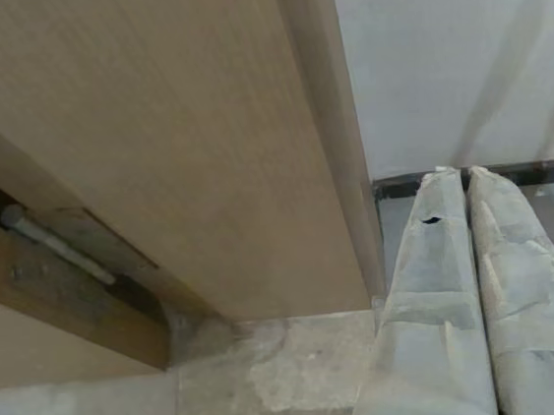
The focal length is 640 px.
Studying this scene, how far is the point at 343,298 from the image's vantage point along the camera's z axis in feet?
2.42

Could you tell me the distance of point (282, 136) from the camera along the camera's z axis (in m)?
0.40

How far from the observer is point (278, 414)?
0.75m

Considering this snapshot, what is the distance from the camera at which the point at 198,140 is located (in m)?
0.40

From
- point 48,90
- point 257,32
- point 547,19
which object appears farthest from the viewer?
point 547,19

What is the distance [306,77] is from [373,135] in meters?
0.39

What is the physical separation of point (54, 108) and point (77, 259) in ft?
0.85

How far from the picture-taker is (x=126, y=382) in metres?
0.80

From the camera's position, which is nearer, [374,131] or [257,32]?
[257,32]

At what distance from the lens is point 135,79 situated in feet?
1.13

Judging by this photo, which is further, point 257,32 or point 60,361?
point 60,361

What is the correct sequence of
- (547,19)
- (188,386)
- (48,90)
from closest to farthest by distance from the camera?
1. (48,90)
2. (547,19)
3. (188,386)

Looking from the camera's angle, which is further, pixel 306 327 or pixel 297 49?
pixel 306 327

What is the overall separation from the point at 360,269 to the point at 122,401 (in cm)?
34.0

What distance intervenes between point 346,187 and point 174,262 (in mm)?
203

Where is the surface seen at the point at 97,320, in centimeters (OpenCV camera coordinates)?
(-16.2, 10.6, 64.1)

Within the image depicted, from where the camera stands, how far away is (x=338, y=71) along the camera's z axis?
0.39m

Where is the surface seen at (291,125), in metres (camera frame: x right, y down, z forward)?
(0.010, -0.048, 0.382)

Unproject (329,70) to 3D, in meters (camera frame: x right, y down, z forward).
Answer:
(0.029, -0.075, 0.354)

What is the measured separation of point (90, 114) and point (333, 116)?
134mm

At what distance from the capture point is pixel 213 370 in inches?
30.98

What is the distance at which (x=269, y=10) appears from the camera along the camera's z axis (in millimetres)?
291

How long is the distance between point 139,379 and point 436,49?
51.1 centimetres
